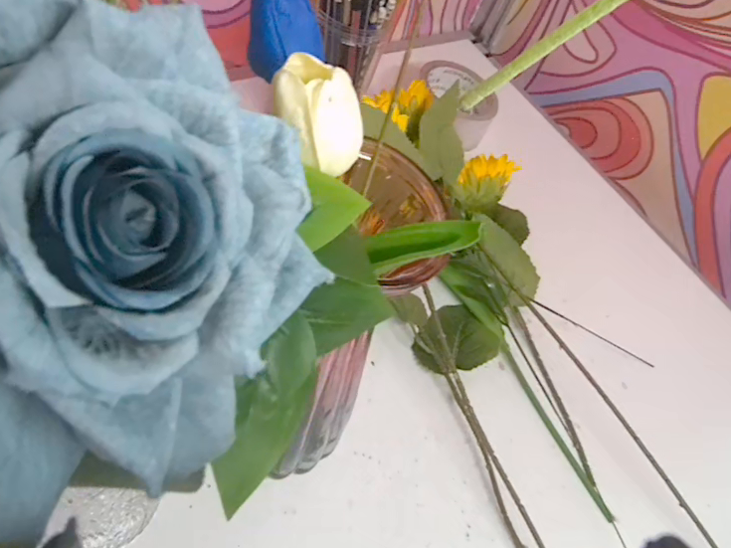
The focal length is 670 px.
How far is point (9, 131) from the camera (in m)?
0.11
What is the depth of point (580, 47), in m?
0.89
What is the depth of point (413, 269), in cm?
31.8
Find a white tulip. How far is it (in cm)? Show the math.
Position in the image: (316, 101)
Edges: (290, 57), (353, 164)
Size in the image = √((353 − 290)² + (164 − 57)²) = 124 px
Physical size ≈ 4.1 cm
Depth = focal length × physical size ÷ size in the image = 670 × 4.1 ÷ 124 = 22.2 cm
